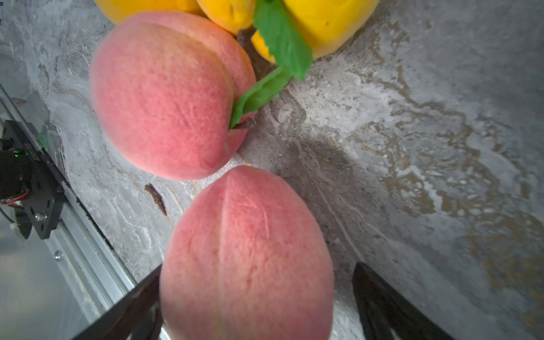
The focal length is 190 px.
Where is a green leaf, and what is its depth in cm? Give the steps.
Pixel: (289, 48)
Edges: (268, 47), (297, 29)
Apparent size = √((297 - 268)² + (47 - 29)²) = 34 px
Actual size ≈ 1.1 cm
Depth = focal length · actual size / apparent size = 190 · 1.1 / 34 = 6.1 cm
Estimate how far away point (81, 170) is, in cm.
22.5
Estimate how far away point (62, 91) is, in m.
0.244
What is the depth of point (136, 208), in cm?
18.2
